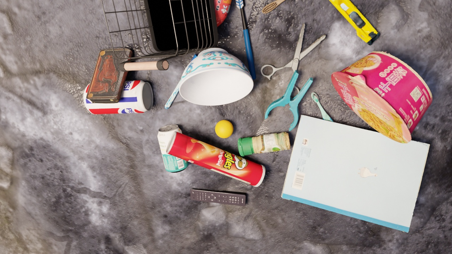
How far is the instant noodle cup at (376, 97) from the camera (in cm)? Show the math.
Edges: (333, 72), (411, 139)
True size across the line of sight ~ 18.4 cm
Size in the image = sqrt((411 - 333)**2 + (139 - 72)**2) = 103 px
Focal length ~ 320 px
Depth = focal length * true size / size in the image = 320 * 18.4 / 103 = 57.2 cm
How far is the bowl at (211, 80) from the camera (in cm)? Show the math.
Edges: (179, 87), (253, 87)
True size across the line of sight ~ 14.7 cm
Size in the image = 253 - 179 = 74 px
Depth = focal length * true size / size in the image = 320 * 14.7 / 74 = 63.6 cm
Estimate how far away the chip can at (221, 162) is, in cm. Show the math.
Edges: (169, 141), (263, 178)
True size across the line of sight ~ 22.0 cm
Size in the image = sqrt((263 - 169)**2 + (178 - 141)**2) = 101 px
Depth = focal length * true size / size in the image = 320 * 22.0 / 101 = 69.7 cm
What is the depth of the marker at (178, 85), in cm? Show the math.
Edges: (196, 54), (165, 108)
True size across the line of sight ~ 13.6 cm
Size in the image = sqrt((196 - 165)**2 + (108 - 54)**2) = 62 px
Depth = focal length * true size / size in the image = 320 * 13.6 / 62 = 70.2 cm
